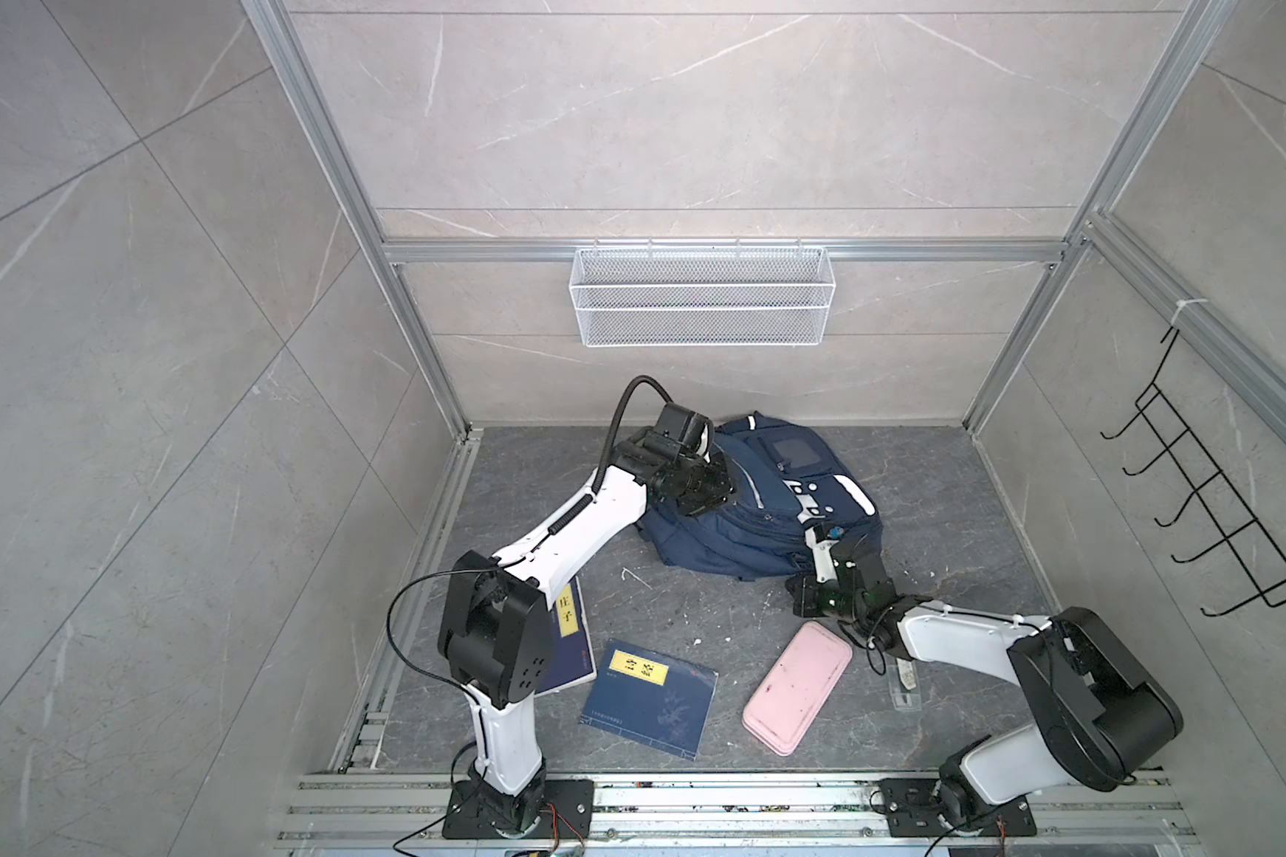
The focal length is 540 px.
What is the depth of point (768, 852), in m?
0.72
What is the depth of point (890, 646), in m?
0.68
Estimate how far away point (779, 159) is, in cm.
83.5
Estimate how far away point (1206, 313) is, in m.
0.70
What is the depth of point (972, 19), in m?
0.71
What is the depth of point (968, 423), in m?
1.26
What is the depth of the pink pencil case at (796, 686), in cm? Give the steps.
Edge pixels: (769, 669), (824, 704)
Actual size ≈ 9.6 cm
Apparent size = √((824 − 769)² + (704 − 669)²) = 65 px
Depth = focal length × actual size / apparent size = 540 × 9.6 / 65 = 79.8 cm
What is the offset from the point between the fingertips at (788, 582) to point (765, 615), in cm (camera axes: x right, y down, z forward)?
-3.9, 5.9, 0.4
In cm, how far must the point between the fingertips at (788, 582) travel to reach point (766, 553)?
8.6
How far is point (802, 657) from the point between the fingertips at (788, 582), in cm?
12.7
